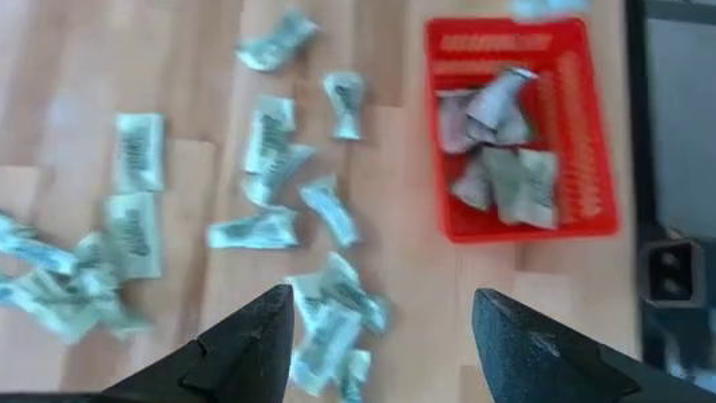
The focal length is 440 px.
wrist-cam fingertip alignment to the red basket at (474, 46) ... 7.7cm right, 7.7cm up
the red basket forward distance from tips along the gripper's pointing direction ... 23.8cm
